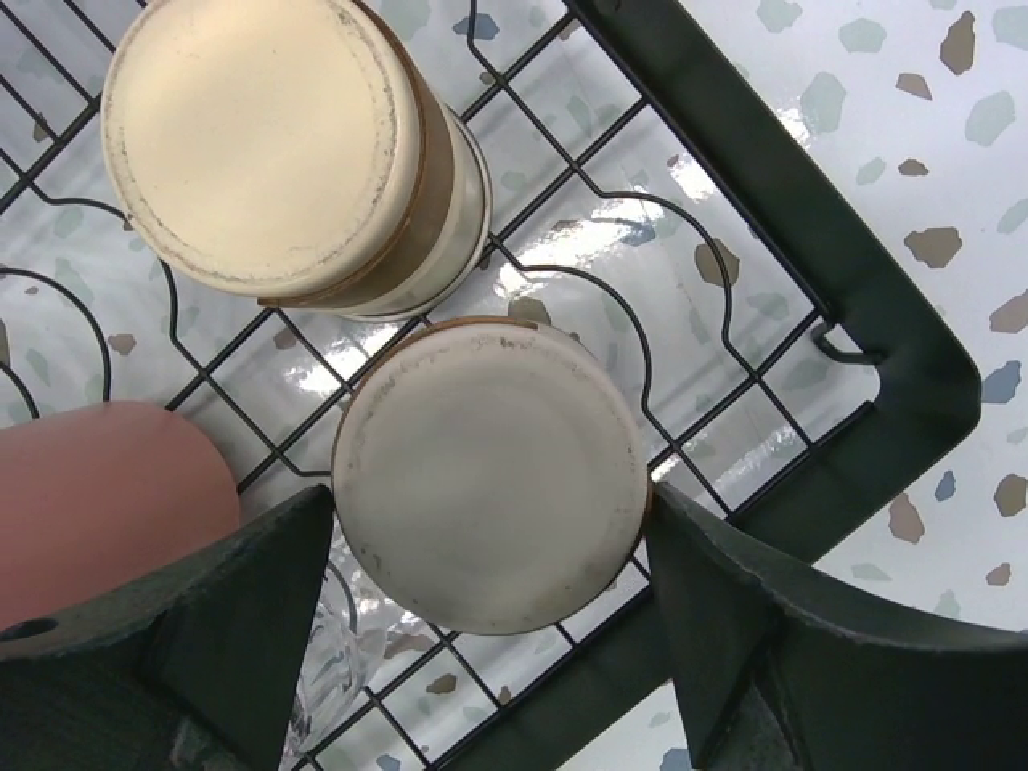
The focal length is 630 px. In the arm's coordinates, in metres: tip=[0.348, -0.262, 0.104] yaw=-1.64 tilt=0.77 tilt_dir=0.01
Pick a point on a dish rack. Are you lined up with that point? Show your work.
Dish rack: at (800, 474)
Where the gripper would land if lowered straight down: (489, 493)
Error right in the picture ≈ 0.095 m
Error up in the picture ≈ -0.006 m (measured parallel to the ground, though from here the point appears above the landing spot)
Picture right, in the arm's axes = (cos(yaw), sin(yaw)) = (cos(-1.64), sin(-1.64)) = (-0.069, -0.998)
Picture up, in the arm's axes = (-sin(yaw), cos(yaw)) = (0.998, -0.069)
Move = error right · picture right + error up · picture up = 0.095 · (-0.069, -0.998) + (-0.006) · (0.998, -0.069) = (-0.013, -0.094) m
New position = tip + move = (0.348, -0.262) + (-0.013, -0.094) = (0.335, -0.356) m
Distance to move = √((-0.013)² + (-0.094)²) = 0.095 m
Lined up (within 0.02 m)? 0.095 ≥ 0.02, so no
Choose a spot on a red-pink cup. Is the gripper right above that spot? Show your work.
Red-pink cup: at (116, 489)
Where the gripper would land if lowered straight down: (489, 493)
Error right in the picture ≈ -0.107 m
Error up in the picture ≈ -0.005 m
Picture right, in the arm's axes = (cos(yaw), sin(yaw)) = (cos(-1.64), sin(-1.64)) = (-0.069, -0.998)
Picture up, in the arm's axes = (-sin(yaw), cos(yaw)) = (0.998, -0.069)
Move = error right · picture right + error up · picture up = -0.107 · (-0.069, -0.998) + (-0.005) · (0.998, -0.069) = (0.002, 0.107) m
New position = tip + move = (0.348, -0.262) + (0.002, 0.107) = (0.350, -0.155) m
Distance to move = √(0.002² + 0.107²) = 0.107 m
Lined up (within 0.02 m)? 0.107 ≥ 0.02, so no
